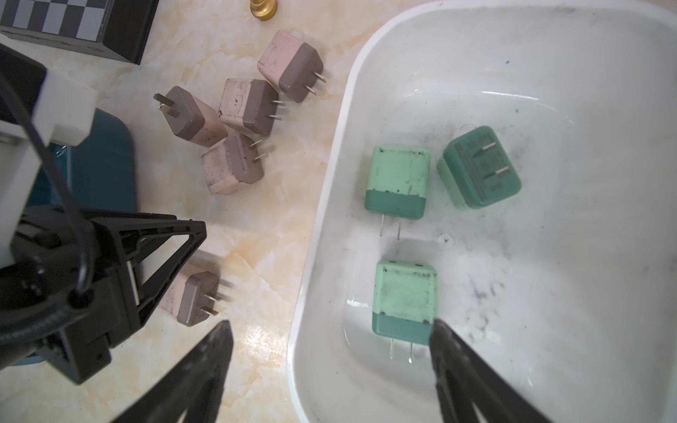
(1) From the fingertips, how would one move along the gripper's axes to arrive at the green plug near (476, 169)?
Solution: 8.3 cm to the right, then 4.4 cm up, then 7.2 cm forward
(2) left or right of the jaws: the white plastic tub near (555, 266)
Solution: right
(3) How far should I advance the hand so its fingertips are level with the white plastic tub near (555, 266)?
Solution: 6.7 cm
